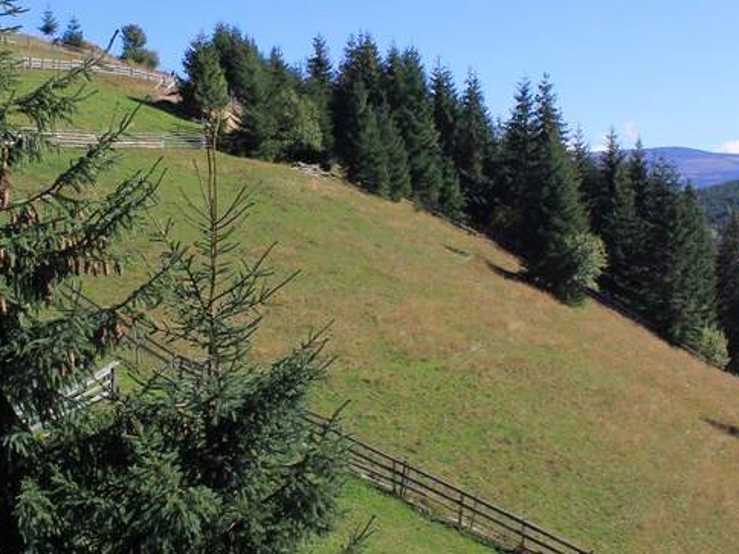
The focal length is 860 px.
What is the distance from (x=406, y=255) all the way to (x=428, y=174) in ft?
78.4

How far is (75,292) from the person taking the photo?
8291 mm

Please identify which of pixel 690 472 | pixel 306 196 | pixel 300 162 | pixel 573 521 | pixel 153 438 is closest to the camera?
pixel 153 438

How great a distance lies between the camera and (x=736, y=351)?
3202 inches

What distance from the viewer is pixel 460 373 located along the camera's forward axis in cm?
3974

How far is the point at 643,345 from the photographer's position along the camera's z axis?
184 ft

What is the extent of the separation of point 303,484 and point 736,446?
126ft

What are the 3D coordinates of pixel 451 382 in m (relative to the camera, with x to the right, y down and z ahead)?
(3.29, 4.40, 38.57)

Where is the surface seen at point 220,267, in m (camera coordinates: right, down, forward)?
(-1.66, -0.10, 9.43)

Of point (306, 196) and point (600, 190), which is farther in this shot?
point (600, 190)

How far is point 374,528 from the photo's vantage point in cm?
2389

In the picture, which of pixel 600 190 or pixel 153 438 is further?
pixel 600 190

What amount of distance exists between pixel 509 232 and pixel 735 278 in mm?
20332

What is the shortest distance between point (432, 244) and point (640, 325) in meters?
16.0

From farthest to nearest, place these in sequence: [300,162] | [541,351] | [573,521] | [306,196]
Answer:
[300,162] → [306,196] → [541,351] → [573,521]

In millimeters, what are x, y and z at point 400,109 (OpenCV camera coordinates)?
(2688, -15374, 78644)

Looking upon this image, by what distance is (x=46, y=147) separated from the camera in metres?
8.20

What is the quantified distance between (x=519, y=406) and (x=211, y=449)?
30.9 m

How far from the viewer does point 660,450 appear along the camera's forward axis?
3886 cm

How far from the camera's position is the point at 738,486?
38.8 m

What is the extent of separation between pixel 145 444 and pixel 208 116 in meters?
3.17

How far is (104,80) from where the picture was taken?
7040 cm

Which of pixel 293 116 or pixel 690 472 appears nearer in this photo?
pixel 690 472
